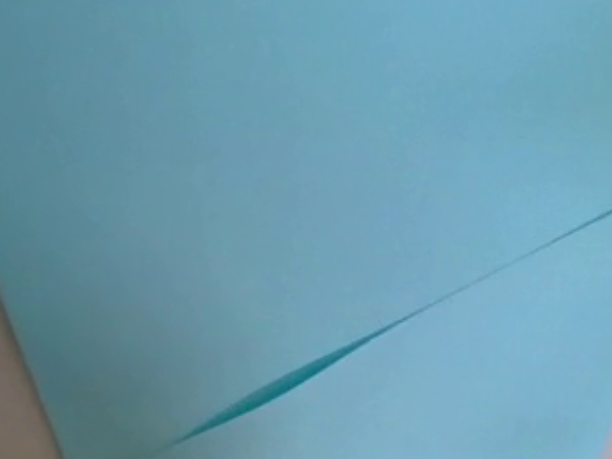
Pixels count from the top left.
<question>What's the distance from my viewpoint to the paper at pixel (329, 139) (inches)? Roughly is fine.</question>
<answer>I'd say 3 in.</answer>
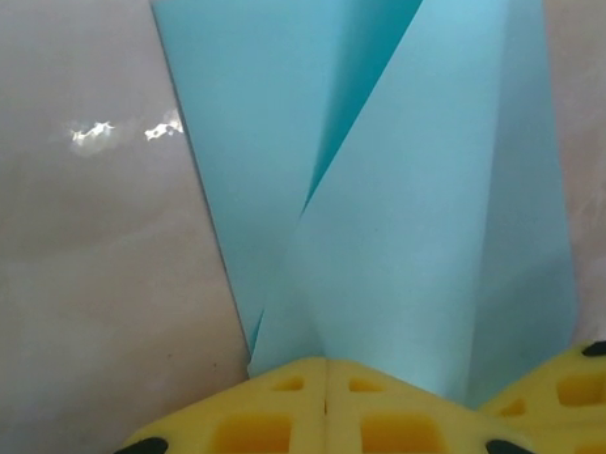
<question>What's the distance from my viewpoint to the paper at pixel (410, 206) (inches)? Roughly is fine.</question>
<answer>I'd say 4 in.</answer>
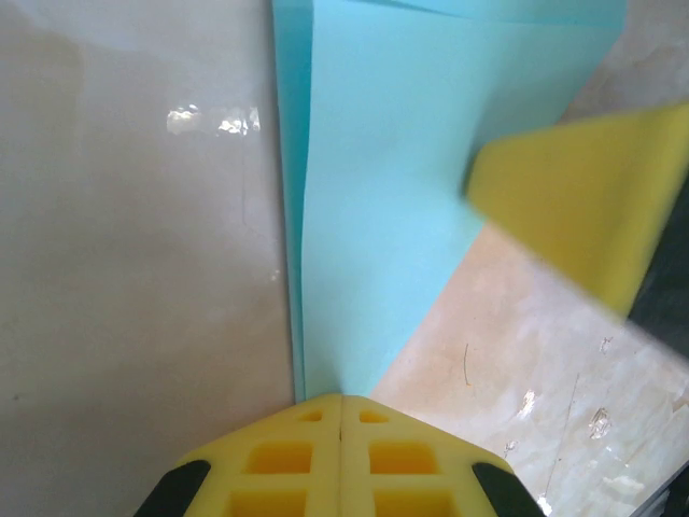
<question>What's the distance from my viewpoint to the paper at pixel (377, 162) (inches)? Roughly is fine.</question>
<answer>I'd say 3 in.</answer>
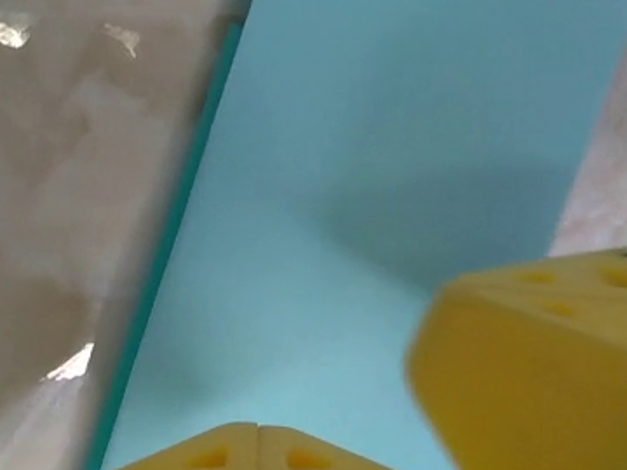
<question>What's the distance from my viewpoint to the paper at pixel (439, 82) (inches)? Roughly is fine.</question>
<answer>I'd say 5 in.</answer>
